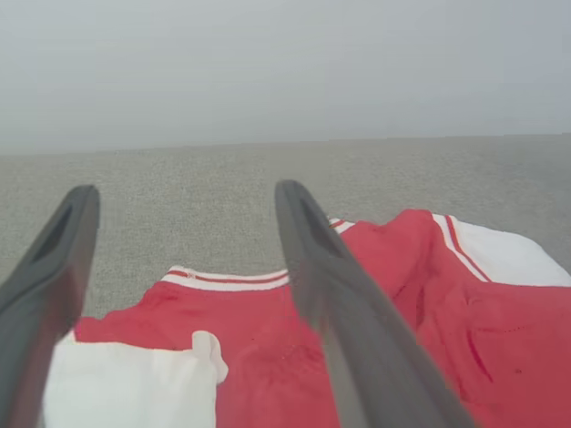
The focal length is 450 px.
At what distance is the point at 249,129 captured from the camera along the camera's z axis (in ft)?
2.106

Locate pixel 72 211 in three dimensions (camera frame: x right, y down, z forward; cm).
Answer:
(-4.4, 0.0, 8.6)

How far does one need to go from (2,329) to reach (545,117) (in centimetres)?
86.7

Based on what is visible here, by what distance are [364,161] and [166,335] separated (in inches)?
11.05

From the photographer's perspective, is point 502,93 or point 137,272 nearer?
point 137,272

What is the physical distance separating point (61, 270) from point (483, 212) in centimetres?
38.4

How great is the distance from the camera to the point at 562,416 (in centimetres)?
22.9

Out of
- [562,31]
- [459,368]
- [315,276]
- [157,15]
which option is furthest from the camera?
[562,31]

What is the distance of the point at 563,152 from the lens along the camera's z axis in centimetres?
52.6

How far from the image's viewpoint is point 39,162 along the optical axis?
40.9cm

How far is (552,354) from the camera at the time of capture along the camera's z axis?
0.813ft

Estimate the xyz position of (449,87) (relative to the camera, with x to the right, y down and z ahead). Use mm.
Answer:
(240, -188, 691)

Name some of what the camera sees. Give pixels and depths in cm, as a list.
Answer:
- garment (522, 368): 24.6 cm

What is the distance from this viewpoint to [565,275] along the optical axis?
13.69 inches

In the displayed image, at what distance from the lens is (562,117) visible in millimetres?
787

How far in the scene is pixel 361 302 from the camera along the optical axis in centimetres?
7.5

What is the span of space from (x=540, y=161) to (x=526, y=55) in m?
0.283

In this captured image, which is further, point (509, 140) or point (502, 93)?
point (502, 93)
